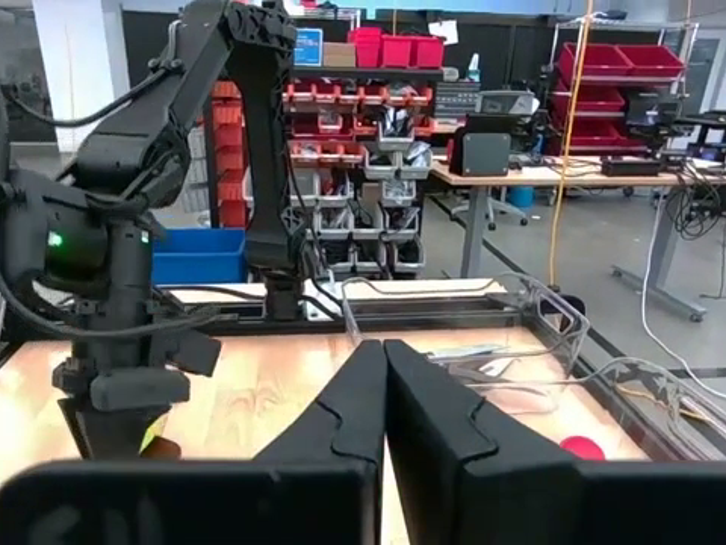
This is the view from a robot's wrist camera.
Distance from camera to point [449, 220]: does it exceed 2.1 m? (Y/N)
Y

How much is the distance from point [596, 341] to point [449, 220]?
approx. 1.95 m

In this picture, how far from the camera is point [457, 432]?
approx. 0.06 m

Calculate the distance from point [457, 432] to point [542, 335].
approx. 0.67 m

Which is nearer to the camera, would you say: point [699, 196] or point [174, 194]?
point [174, 194]

Between point [699, 196] and point [174, 194], how far is it?
approx. 3.06 m

Point [596, 341] — depth?
approx. 2.47 m

Let me know the depth of point [542, 335].
approx. 0.69 m

